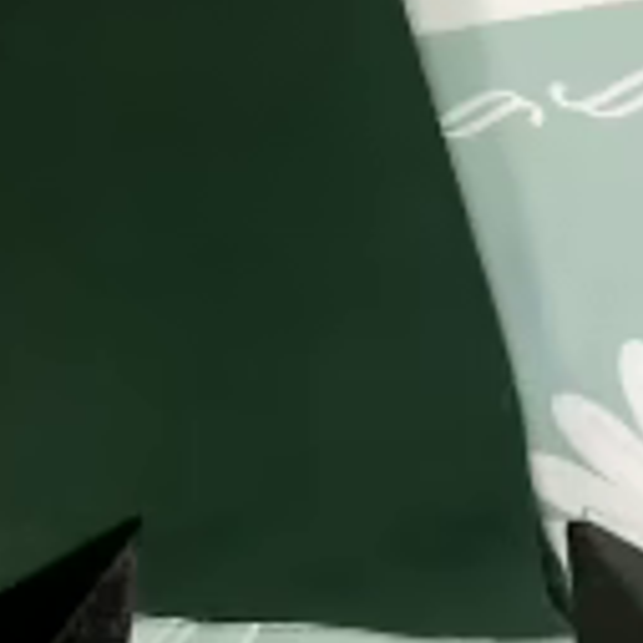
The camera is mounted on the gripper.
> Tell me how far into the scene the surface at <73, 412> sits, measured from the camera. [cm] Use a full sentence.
From the look of it, the surface at <73, 412> is 32.1cm from the camera.
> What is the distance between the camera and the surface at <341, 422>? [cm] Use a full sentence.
From the viewpoint of this photo, the surface at <341, 422> is 30.6cm away.
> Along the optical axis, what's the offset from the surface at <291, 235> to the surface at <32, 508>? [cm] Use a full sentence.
Measured from the camera, the surface at <32, 508> sits behind the surface at <291, 235> by 4.9cm.
